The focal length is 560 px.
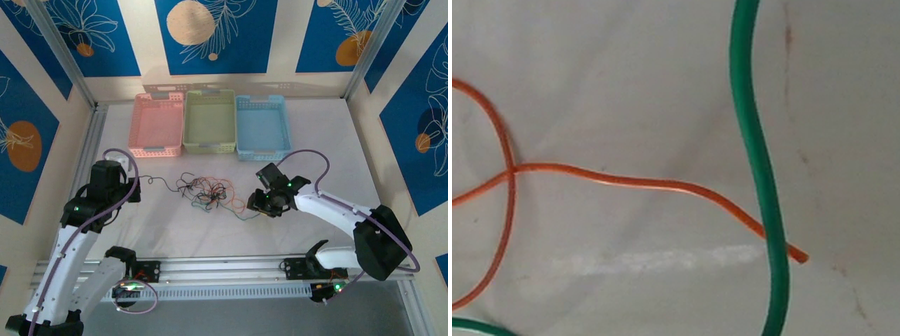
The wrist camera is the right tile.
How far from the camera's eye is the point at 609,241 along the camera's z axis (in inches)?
5.15

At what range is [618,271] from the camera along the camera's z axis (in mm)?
133

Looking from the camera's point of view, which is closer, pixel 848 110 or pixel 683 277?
pixel 848 110

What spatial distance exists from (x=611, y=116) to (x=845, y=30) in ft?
0.158

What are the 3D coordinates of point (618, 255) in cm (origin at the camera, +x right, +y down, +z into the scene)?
(-1.4, 2.1, 13.1)

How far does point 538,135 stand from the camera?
0.416 feet

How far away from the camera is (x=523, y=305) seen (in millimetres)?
144

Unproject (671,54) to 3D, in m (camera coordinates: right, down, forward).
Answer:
(-0.001, -0.022, 0.113)

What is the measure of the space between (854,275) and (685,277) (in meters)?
0.036

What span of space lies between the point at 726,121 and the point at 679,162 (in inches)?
0.52

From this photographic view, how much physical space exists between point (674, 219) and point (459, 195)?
0.187ft

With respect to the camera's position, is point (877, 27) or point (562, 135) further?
point (562, 135)

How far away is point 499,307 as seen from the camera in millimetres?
147

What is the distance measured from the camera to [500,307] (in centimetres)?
14.7

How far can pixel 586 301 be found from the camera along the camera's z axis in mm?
138

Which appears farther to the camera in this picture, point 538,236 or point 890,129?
point 538,236

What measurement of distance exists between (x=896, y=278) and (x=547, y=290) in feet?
0.266

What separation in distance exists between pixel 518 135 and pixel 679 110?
1.55 inches

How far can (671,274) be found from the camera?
0.424ft

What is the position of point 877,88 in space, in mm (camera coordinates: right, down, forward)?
(35, -14, 106)

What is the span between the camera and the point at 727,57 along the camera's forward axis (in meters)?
0.111
